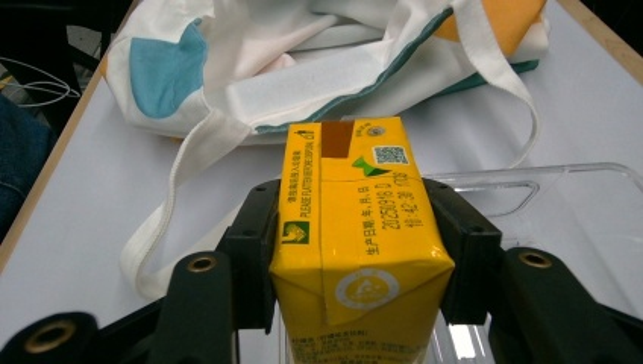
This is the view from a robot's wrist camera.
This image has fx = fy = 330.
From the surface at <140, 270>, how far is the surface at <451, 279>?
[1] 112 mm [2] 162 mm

[2]

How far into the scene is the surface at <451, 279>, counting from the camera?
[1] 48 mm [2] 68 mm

[2]

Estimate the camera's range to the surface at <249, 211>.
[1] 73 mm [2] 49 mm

[1]

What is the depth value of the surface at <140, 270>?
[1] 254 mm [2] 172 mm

[2]

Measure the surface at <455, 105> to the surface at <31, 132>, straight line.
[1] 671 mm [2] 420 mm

[2]

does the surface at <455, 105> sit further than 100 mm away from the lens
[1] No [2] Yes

[2]

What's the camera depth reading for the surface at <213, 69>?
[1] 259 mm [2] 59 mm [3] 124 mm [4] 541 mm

[1]

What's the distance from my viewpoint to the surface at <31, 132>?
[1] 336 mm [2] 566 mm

[1]

